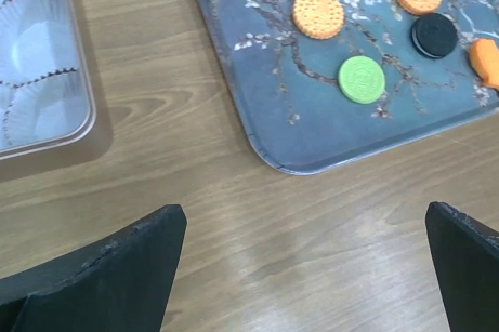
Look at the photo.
Input: If this photo were printed on thin paper, held up to a light and viewed from the back, on which side would the black disc cookie at column 433, row 31 be: left or right?
Output: left
Input: If the black disc cookie at column 433, row 31 were knocked straight sideways toward the closer of the photo's left and right edges, which edge would it head for, right or left?
Output: right
Input: If the green disc cookie at column 362, row 75 were nudged toward the picture's centre line, which way would it travel, right or left?
Output: left
Input: With the picture turned half a revolution, where would the green disc cookie at column 362, row 75 lie relative to the gripper, left or right?
Output: left
Input: Sweeping your eyes across from the left edge, would the orange fish cookie at column 486, row 57 be seen after or before the midpoint?
Output: after
